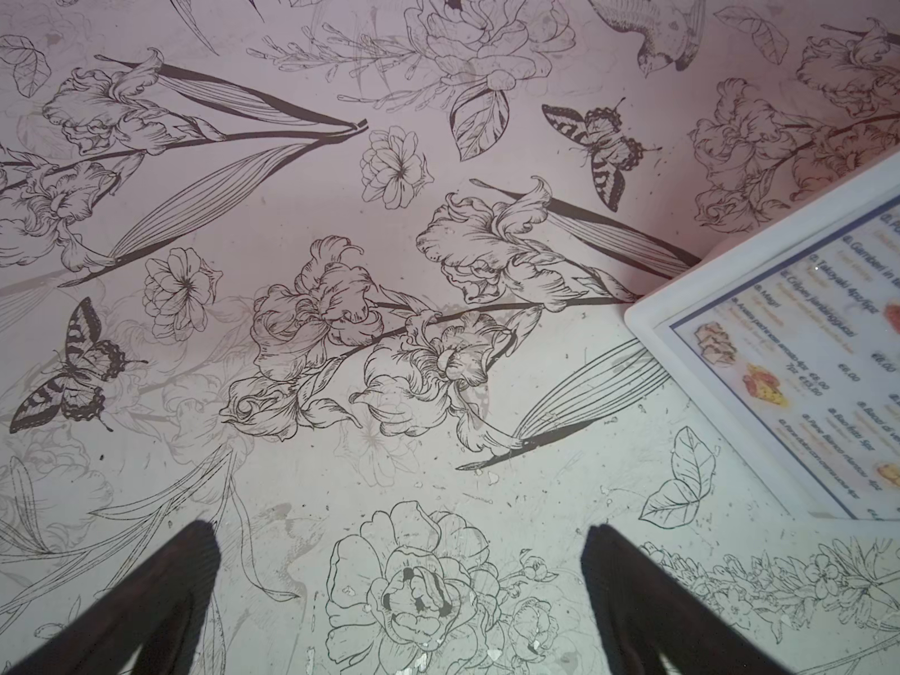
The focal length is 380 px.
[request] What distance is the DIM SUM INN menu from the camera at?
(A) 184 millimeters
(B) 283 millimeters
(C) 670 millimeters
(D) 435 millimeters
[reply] A
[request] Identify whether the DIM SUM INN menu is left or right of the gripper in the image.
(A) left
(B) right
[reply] B
